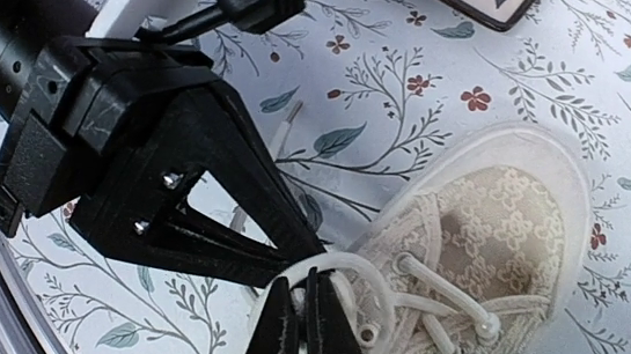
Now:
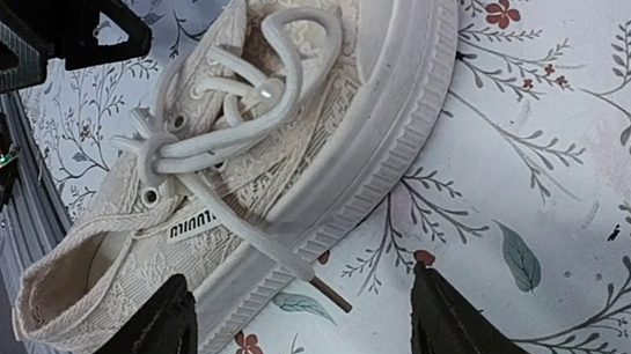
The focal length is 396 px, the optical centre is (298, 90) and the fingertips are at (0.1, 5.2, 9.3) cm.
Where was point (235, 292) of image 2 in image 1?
out of view
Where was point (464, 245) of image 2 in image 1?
out of view
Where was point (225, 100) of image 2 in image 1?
[426, 320]
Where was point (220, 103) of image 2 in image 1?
[416, 321]
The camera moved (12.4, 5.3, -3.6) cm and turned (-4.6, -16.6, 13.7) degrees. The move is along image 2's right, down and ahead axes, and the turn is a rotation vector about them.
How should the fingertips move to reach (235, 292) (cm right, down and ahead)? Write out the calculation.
Same point in image 1: out of view, so can't triangulate
Depth by eye: about 13.8 cm
Right of the camera: about -2.4 cm
Down from the camera: about 7.8 cm
From the fingertips = (right, down, depth) - fingertips = (-2.4, 7.8, 13.8) - (0.1, 5.2, 9.3) = (-2.5, 2.6, 4.5) cm
Would the fingertips close on that exact spot? no
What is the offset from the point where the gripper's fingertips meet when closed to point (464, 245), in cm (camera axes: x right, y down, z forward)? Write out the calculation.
Same point in image 1: out of view, so can't triangulate
Depth by eye: about 12.4 cm
Right of the camera: about 5.9 cm
Down from the camera: about 5.5 cm
From the fingertips = (right, down, depth) - fingertips = (5.9, 5.5, 12.4) - (0.1, 5.2, 9.3) = (5.8, 0.3, 3.1) cm
Would the fingertips close on that exact spot? no
